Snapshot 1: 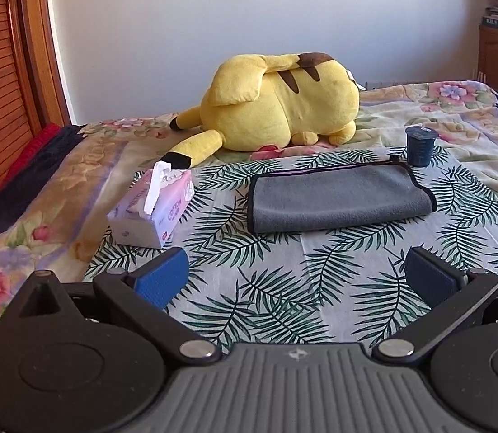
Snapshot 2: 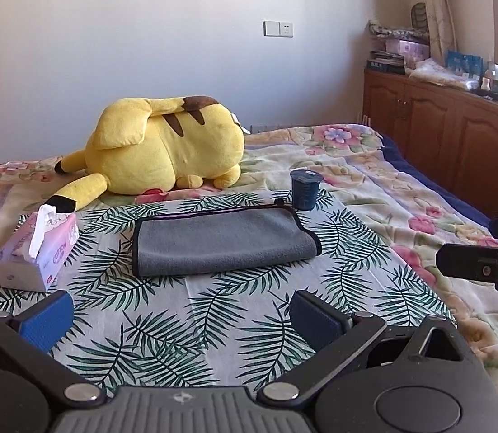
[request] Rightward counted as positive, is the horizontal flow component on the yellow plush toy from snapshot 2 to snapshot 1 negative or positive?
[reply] positive
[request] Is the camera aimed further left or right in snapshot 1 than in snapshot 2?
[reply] left
